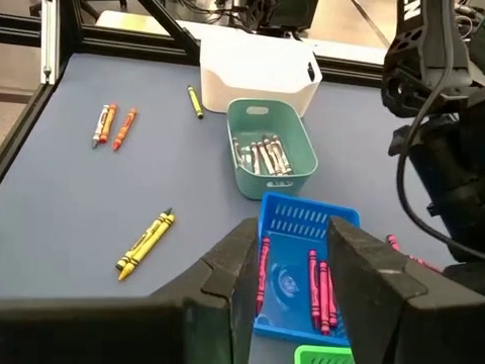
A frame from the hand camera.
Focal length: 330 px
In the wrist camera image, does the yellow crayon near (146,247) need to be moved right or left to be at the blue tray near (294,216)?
Right.
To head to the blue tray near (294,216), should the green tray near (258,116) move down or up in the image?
Down.
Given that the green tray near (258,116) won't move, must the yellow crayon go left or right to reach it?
Right.
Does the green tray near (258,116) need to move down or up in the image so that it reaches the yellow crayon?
Down.
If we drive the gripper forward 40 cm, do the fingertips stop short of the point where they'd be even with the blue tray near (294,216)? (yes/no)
No.
